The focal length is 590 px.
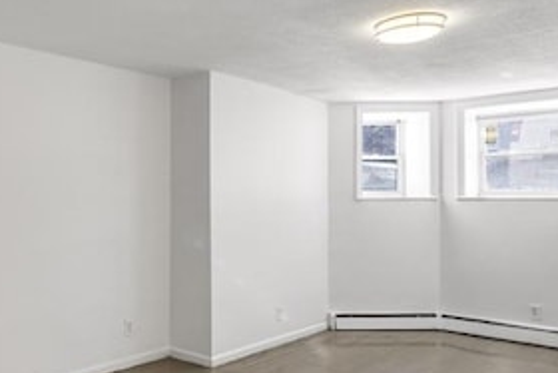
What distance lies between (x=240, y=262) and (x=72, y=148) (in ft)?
5.65

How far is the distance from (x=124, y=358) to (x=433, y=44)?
3.19 meters

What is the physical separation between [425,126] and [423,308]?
189 centimetres

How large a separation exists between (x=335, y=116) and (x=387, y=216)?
1162 millimetres

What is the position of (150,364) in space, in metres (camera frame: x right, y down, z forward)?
(-1.05, 1.44, 4.63)

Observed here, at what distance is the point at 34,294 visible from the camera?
3.82 meters

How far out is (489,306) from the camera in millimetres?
6314

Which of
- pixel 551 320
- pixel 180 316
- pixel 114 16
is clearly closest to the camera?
pixel 114 16

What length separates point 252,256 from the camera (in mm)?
5144

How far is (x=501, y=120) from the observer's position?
6.42 metres

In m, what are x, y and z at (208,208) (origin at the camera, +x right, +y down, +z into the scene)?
(-0.58, 0.18, 4.67)

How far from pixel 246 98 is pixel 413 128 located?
228 centimetres

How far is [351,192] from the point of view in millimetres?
6384

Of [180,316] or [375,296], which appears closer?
[180,316]

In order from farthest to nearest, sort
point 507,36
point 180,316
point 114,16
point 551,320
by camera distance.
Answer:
point 551,320, point 180,316, point 507,36, point 114,16

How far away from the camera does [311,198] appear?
20.0ft

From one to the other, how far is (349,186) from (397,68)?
177cm

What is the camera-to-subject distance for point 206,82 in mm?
4711

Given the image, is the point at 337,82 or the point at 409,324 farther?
the point at 409,324

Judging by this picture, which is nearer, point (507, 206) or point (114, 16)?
point (114, 16)

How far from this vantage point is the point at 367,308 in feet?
20.9

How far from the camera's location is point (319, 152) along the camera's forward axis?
6.25m

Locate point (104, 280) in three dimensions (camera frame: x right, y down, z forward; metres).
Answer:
(-1.35, 0.72, 4.33)
